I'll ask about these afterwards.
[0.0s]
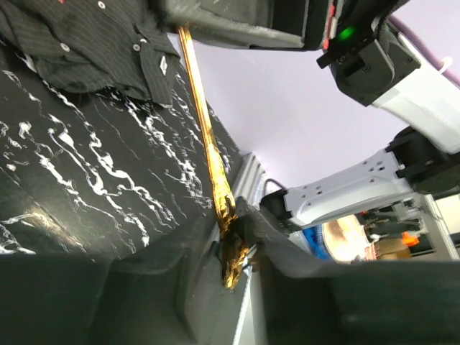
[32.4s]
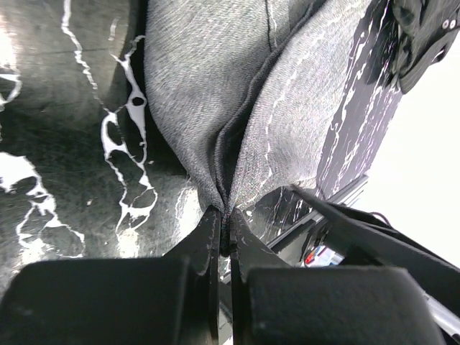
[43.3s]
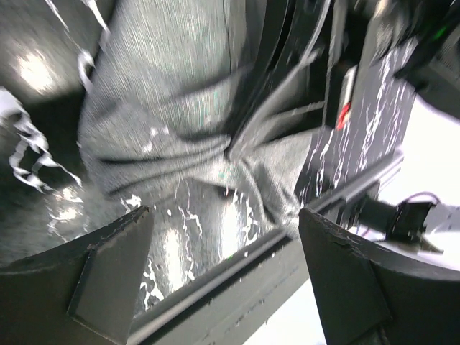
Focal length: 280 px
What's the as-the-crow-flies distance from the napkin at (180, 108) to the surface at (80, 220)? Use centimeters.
9.5 cm
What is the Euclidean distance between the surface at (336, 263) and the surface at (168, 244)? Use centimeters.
15.8 cm
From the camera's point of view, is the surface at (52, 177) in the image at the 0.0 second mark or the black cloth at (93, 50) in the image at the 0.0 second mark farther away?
The black cloth at (93, 50) in the image at the 0.0 second mark
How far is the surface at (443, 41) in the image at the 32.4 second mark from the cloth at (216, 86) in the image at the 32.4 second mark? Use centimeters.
48.8 cm
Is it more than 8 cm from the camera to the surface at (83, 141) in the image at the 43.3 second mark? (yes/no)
Yes
